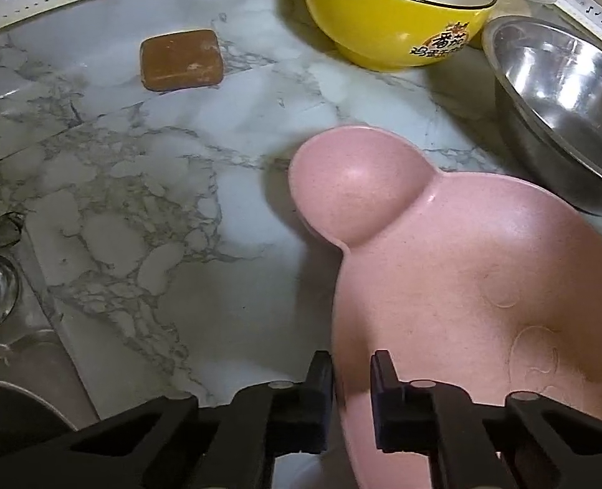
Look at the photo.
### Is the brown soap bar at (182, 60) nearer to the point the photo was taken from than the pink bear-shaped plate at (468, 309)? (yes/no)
No

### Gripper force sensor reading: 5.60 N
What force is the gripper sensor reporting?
The gripper sensor is reporting a force of 5.60 N.

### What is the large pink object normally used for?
It is normally used for holding and serving food.

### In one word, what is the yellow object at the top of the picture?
Bowl

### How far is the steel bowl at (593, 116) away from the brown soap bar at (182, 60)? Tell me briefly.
approx 29.9 cm

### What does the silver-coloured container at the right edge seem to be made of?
It seems to be made of shiny metal, probably stainless steel.

